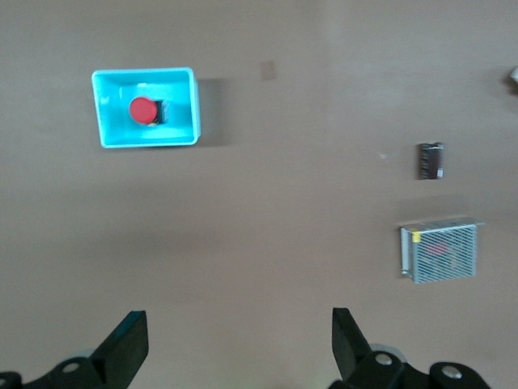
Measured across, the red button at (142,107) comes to 3.9 cm.
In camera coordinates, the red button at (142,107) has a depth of 44.8 cm.
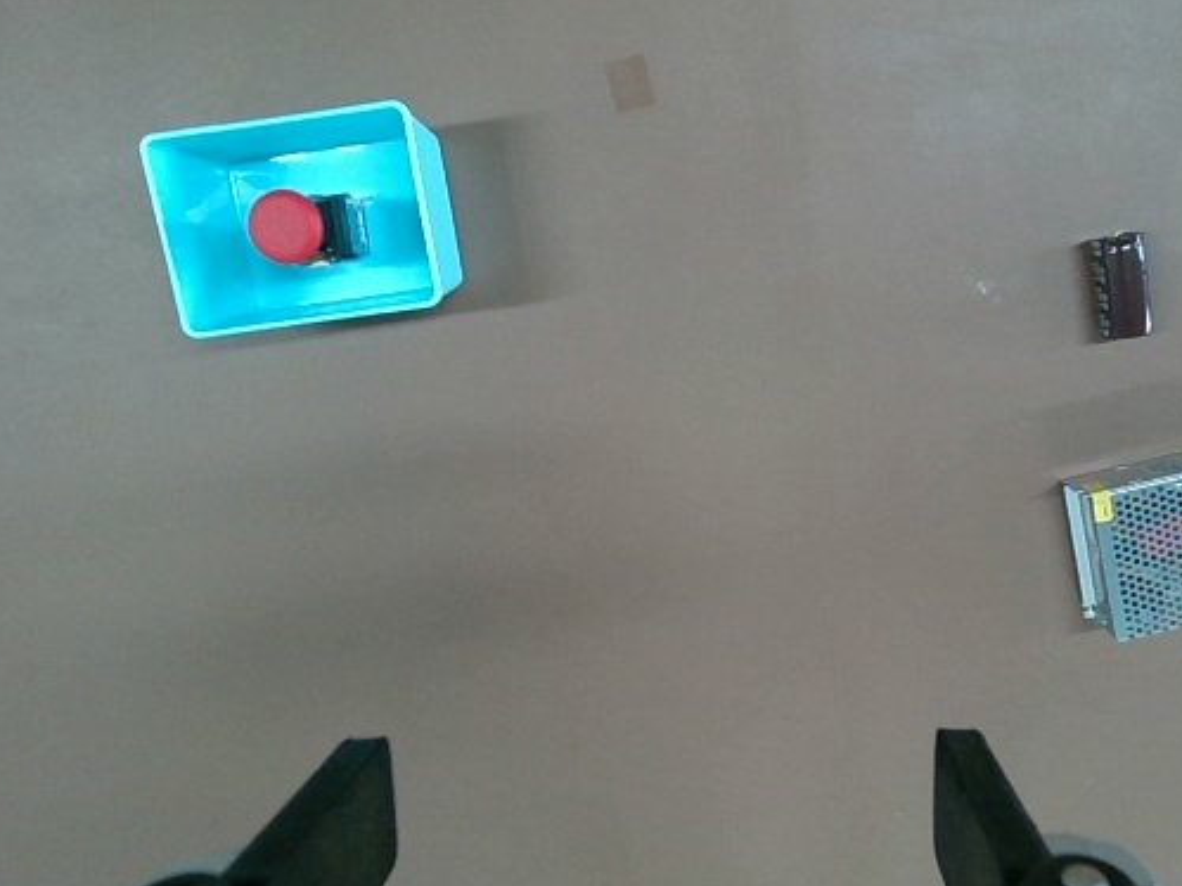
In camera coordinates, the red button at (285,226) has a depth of 47.5 cm.
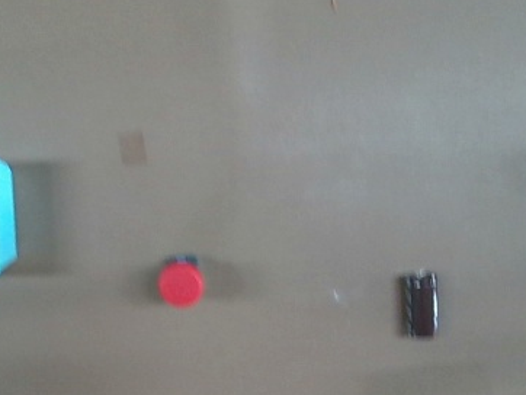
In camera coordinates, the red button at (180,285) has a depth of 48.5 cm.
